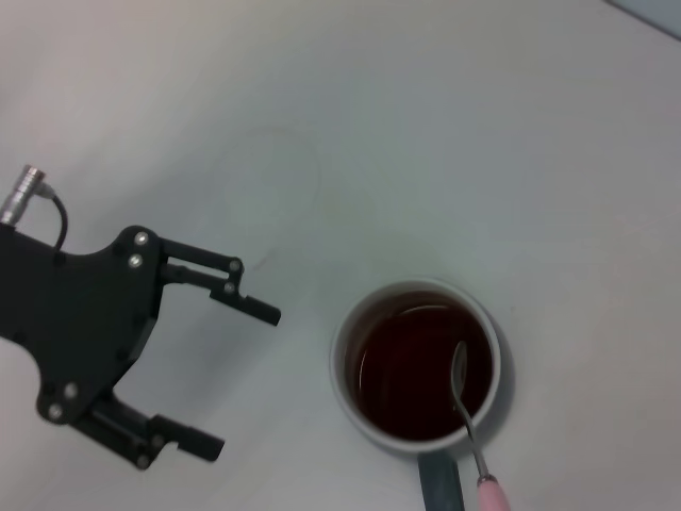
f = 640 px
what depth is pixel (32, 142) at
Measure in centimetres. Tell me briefly.
=> From the lens, pixel (32, 142) is about 48.8 centimeters away.
What's the distance from my viewpoint to pixel (113, 224), in centimetres? Tell me briefly.
=> The z-distance from the camera to pixel (113, 224) is 45.1 centimeters.
Distance from camera to pixel (479, 114): does it exceed 25 centimeters?
=> Yes.
Along the viewing direction, how far away is pixel (33, 103), in centimetres? Tell me briefly.
=> Pixel (33, 103) appears at a camera distance of 49.9 centimeters.
Can you estimate how far pixel (216, 71) is from pixel (33, 103), in centimetres? Tell me briefly.
=> The distance separating pixel (33, 103) and pixel (216, 71) is roughly 14.9 centimeters.
